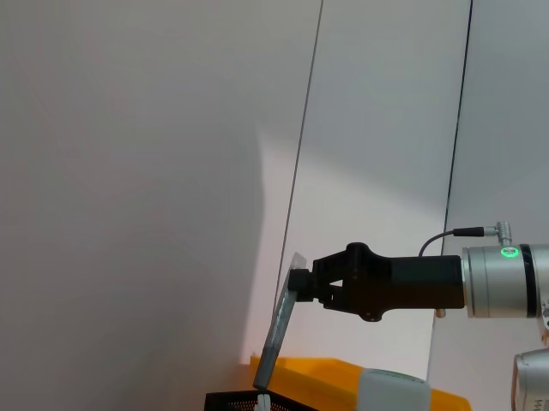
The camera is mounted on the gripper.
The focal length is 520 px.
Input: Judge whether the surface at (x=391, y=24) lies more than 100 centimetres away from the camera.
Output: No.
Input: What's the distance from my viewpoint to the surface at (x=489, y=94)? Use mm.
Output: 916 millimetres.
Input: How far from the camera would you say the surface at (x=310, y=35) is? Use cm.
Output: 65.6 centimetres.
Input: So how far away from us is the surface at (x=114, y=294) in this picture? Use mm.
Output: 480 millimetres.
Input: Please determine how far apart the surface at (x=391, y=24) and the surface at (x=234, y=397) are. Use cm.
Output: 58.4 centimetres.
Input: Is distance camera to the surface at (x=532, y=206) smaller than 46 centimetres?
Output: No.
